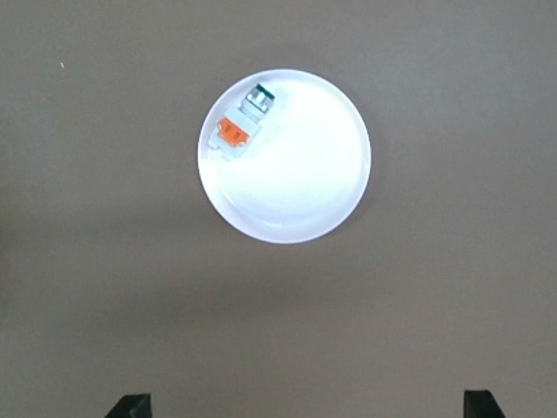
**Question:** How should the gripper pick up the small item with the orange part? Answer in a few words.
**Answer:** Grip it gently by its sides.

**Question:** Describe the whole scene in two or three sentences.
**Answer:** A round white plate sits on a plain grey-brown surface, with a small pale object near its upper left edge. The object has an orange section and a clear end with a dark green rim. Two dark gripper tips show at the bottom of the view.

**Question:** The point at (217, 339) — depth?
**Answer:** 24.3 inches from the camera.

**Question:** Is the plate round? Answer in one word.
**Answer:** Yes

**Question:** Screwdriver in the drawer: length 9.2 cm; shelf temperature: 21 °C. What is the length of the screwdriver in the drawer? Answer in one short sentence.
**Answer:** The screwdriver in the drawer is 9.2 cm long.

